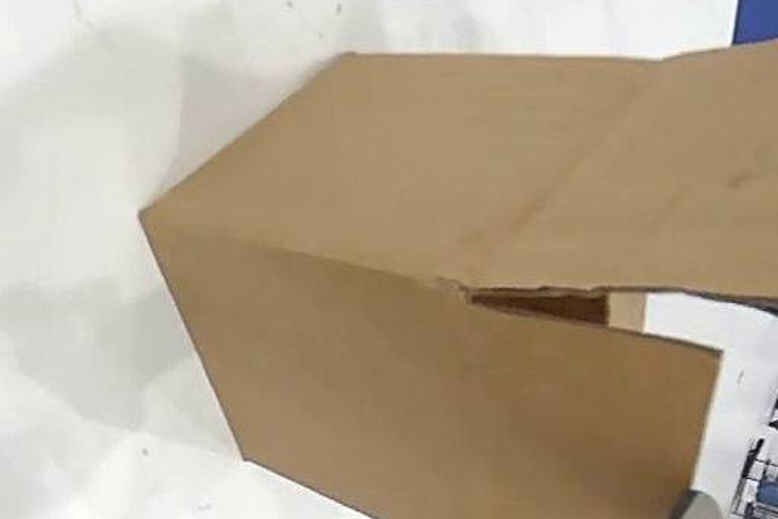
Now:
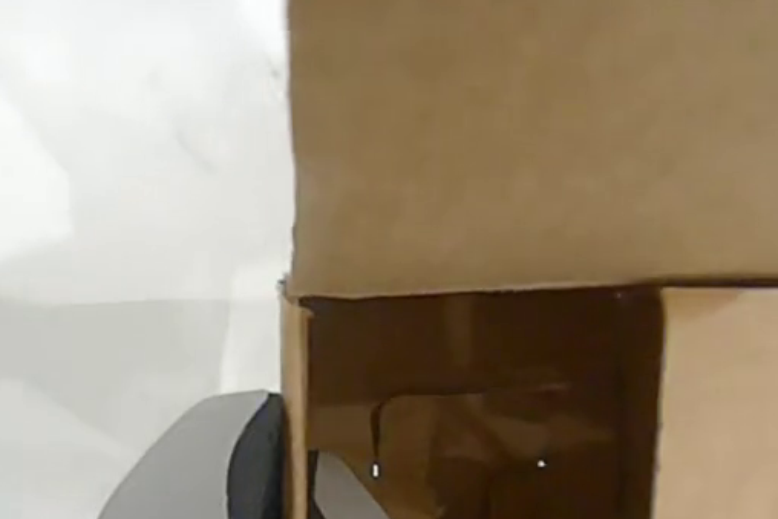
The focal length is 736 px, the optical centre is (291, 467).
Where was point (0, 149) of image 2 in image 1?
out of view
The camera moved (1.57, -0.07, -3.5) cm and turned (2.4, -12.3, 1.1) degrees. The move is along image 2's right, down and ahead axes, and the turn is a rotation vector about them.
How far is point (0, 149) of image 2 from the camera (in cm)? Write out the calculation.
In image 1: out of view, so can't triangulate
Depth by eye ≈ 15.0 cm
